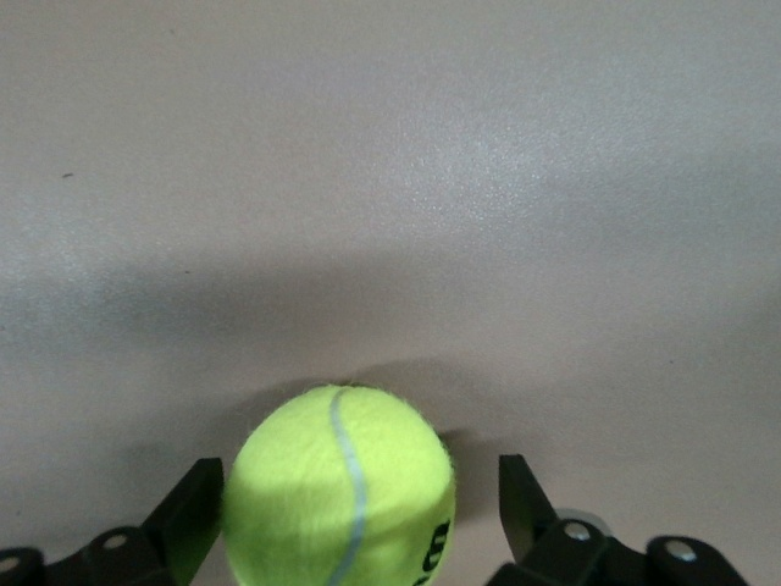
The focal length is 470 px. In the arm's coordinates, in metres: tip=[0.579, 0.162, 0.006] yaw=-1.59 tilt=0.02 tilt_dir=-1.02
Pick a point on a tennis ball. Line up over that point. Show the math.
Tennis ball: pixel (339, 495)
Going straight down, the gripper lands at: (362, 466)
Offset right in the image ≈ -0.003 m
Offset up in the image ≈ 0.015 m, ignoring height (the point only appears below the landing spot because of the viewpoint)
Image right, in the arm's axes = (cos(yaw), sin(yaw)) = (cos(-1.59), sin(-1.59)) = (-0.019, -1.000)
Image up, in the arm's axes = (-sin(yaw), cos(yaw)) = (1.000, -0.019)
Move = offset right × image right + offset up × image up = -0.003 × (-0.019, -1.000) + 0.015 × (1.000, -0.019) = (0.015, 0.003) m
New position = tip + move = (0.579, 0.162) + (0.015, 0.003) = (0.594, 0.165) m
Distance to move = √(0.015² + 0.003²) = 0.015 m
Lined up already (within 0.02 m)? 0.015 < 0.02, so yes
